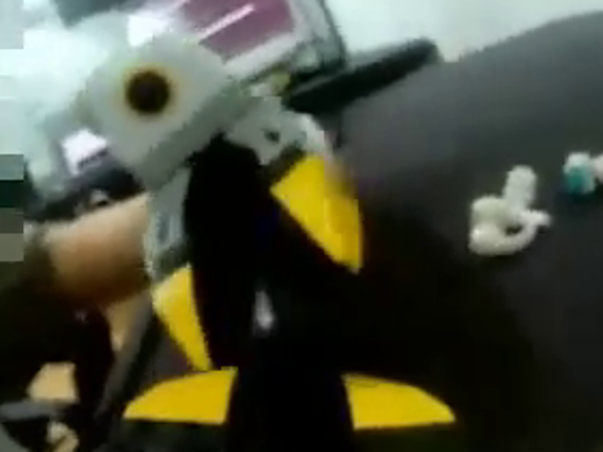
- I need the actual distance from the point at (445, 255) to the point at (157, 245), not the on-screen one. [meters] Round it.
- roughly 0.13 m
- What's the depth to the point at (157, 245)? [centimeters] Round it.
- roughly 19 cm
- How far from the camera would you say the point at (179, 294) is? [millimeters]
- roughly 154 mm
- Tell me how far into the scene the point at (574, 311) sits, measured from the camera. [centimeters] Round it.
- roughly 12 cm
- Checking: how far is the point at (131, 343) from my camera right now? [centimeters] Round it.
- roughly 23 cm
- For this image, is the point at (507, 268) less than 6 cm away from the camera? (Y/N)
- N
